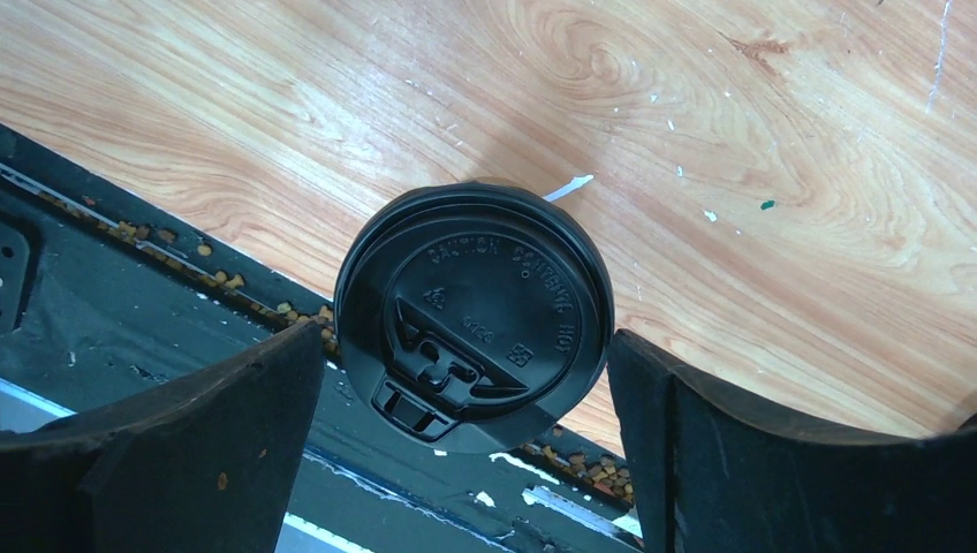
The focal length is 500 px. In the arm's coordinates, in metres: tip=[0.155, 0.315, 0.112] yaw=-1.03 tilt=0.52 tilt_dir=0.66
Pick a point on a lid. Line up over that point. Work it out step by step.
Lid: at (476, 300)
Spot straight below the gripper: (463, 333)
Error right in the picture: about 0.004 m
Error up in the picture: about 0.010 m
Picture right, in the arm's axes = (cos(yaw), sin(yaw)) = (cos(-1.03), sin(-1.03)) = (0.515, -0.857)
Picture up, in the arm's axes = (-sin(yaw), cos(yaw)) = (0.857, 0.515)
Move = error right * picture right + error up * picture up = 0.004 * (0.515, -0.857) + 0.010 * (0.857, 0.515) = (0.011, 0.002) m
Goal = tip + move = (0.155, 0.315) + (0.011, 0.002) = (0.166, 0.317) m
Length of the move = sqrt(0.011^2 + 0.002^2) = 0.011 m
Lined up before moving (within 0.02 m)? 0.011 < 0.02, so yes
